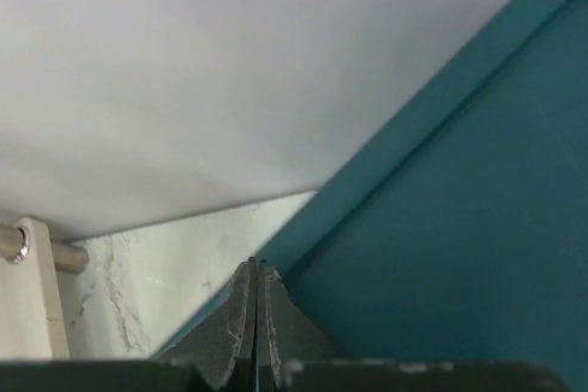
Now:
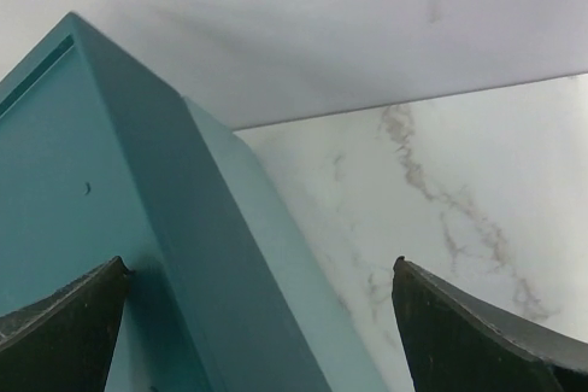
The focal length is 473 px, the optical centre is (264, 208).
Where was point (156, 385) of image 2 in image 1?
out of view
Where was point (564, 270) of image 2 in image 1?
out of view
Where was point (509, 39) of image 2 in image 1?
out of view
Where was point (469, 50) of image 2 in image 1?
out of view
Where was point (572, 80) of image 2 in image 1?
out of view
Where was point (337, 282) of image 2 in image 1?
out of view
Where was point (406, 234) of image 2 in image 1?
out of view
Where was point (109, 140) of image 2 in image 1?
out of view
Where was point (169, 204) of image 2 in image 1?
out of view
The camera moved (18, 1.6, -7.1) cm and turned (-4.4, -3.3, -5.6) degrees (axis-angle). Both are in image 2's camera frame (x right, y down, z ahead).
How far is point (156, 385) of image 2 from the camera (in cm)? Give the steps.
In image 1: out of view, so can't triangulate
Estimated depth ~ 13.7 cm
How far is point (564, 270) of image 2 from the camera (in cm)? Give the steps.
In image 1: out of view, so can't triangulate
Estimated depth ~ 23.4 cm
